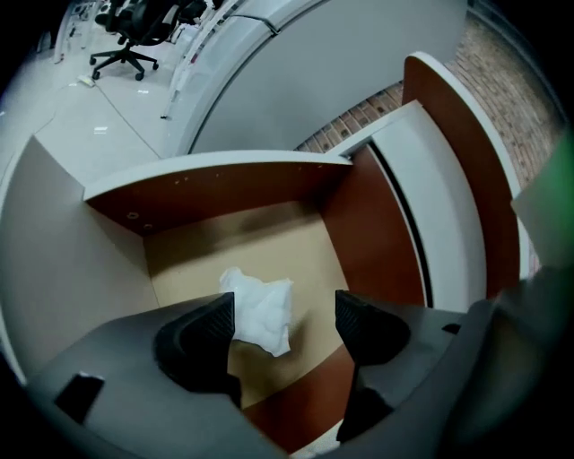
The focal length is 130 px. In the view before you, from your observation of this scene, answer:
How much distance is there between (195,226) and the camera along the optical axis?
6.38 inches

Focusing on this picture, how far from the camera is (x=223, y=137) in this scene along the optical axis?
0.494m

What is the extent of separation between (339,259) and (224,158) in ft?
0.812

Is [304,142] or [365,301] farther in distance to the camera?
[304,142]

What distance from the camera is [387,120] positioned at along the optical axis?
0.110 m

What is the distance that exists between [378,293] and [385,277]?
0.035m

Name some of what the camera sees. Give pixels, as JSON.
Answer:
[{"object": "open desk drawer", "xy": [269, 238]}]

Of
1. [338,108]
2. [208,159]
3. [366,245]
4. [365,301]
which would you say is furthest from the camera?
[338,108]

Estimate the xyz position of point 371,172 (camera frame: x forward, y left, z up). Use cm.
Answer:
(14.9, -10.7, 7.1)

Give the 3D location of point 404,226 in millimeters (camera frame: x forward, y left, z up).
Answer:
(131, -138, 2)

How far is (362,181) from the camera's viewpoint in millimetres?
165

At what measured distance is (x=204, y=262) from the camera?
157 mm

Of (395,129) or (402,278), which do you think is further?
(402,278)

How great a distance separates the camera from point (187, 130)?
379 mm

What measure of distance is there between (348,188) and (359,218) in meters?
0.047

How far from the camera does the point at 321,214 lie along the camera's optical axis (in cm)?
26.3

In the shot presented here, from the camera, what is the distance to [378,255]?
176mm

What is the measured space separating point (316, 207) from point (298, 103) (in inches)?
20.22
